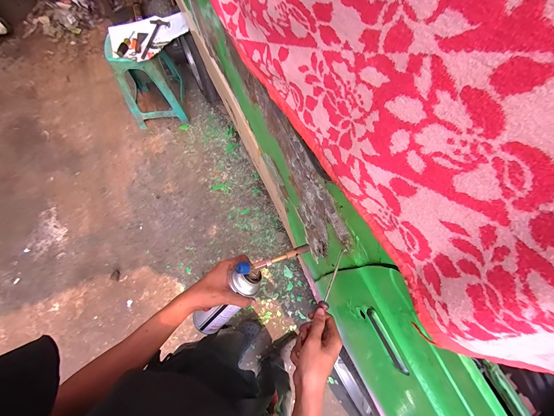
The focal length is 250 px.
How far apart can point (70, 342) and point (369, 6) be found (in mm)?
1707

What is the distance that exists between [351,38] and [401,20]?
7.3cm

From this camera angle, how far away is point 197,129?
1.64m

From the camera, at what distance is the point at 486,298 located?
0.25 m

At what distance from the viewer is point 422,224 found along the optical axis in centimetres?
31.3

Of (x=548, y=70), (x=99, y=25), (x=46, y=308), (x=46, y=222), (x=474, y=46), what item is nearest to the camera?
(x=548, y=70)

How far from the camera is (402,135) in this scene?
0.29 meters

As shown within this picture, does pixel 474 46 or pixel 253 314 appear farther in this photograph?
pixel 253 314

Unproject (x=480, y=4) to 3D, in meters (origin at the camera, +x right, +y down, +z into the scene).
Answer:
(0.154, -0.154, 0.189)

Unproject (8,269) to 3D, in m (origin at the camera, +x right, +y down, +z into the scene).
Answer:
(-1.446, 0.332, 1.342)

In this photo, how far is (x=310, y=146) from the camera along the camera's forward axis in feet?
1.57

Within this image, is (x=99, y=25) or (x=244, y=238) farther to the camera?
(x=99, y=25)

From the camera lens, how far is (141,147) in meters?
1.58

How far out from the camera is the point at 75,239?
1393 millimetres

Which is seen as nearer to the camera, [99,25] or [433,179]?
[433,179]

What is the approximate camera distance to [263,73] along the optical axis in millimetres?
551

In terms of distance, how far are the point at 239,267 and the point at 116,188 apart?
1428mm

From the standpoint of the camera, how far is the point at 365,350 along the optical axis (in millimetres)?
1106

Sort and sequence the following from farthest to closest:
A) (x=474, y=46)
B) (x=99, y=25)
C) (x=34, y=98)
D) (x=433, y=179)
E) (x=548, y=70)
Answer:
(x=99, y=25) > (x=34, y=98) > (x=433, y=179) > (x=474, y=46) > (x=548, y=70)

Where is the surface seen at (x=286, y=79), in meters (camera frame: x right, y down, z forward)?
(0.018, -0.246, 0.477)

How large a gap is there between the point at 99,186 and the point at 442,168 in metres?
1.75

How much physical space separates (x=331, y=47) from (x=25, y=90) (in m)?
2.29

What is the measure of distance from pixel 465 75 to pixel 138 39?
4.987 feet
